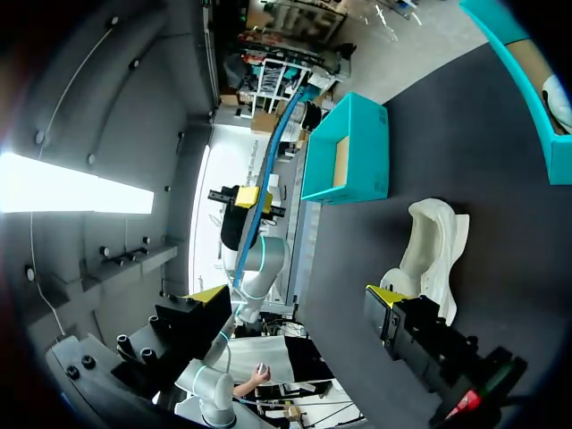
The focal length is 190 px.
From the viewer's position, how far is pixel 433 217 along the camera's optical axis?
0.23 meters

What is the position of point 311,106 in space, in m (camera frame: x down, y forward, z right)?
(-0.992, 1.430, 0.114)

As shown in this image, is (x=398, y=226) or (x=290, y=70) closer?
(x=398, y=226)

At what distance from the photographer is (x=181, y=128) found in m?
3.87

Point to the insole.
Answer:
[268,188]

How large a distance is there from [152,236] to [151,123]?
2.52 meters

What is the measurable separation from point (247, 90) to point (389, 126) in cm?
385.3

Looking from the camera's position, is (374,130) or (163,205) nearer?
(374,130)

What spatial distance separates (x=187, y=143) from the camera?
13.607ft

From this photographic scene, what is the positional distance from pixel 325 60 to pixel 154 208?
4.56 meters

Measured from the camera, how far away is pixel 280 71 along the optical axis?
8.374 ft

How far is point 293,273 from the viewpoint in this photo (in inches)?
52.87

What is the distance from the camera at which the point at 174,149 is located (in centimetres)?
383.7

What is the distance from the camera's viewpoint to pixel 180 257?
4.25 metres

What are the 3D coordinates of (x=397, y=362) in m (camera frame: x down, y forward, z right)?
(0.338, 0.303, 0.235)

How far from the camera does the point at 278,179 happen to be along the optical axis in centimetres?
249.0

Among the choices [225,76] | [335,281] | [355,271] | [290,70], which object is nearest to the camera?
[355,271]

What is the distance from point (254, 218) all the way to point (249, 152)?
4.91 m
